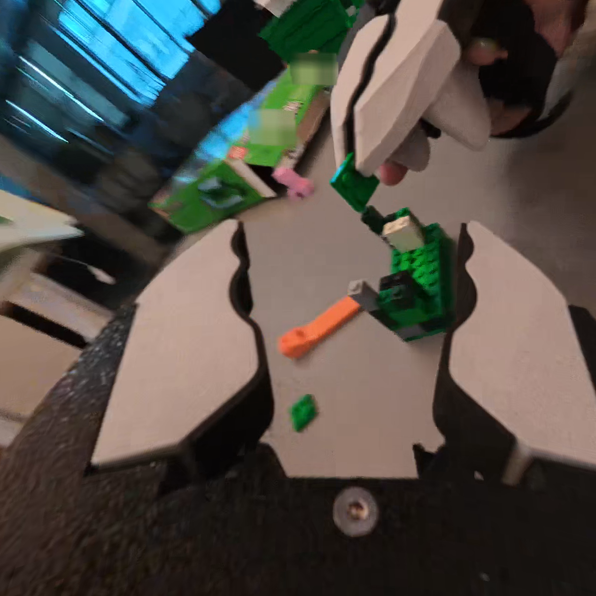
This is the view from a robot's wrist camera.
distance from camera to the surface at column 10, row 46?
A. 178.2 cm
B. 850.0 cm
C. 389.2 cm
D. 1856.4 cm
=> C. 389.2 cm
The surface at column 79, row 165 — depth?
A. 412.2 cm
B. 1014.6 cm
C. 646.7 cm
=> A. 412.2 cm
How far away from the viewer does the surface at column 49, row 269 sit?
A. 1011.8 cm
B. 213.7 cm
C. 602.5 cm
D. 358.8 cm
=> D. 358.8 cm
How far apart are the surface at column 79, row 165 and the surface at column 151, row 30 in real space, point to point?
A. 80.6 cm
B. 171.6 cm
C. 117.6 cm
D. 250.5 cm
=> B. 171.6 cm
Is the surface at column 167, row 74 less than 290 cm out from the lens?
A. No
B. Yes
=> A. No
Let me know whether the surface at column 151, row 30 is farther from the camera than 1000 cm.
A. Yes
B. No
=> B. No
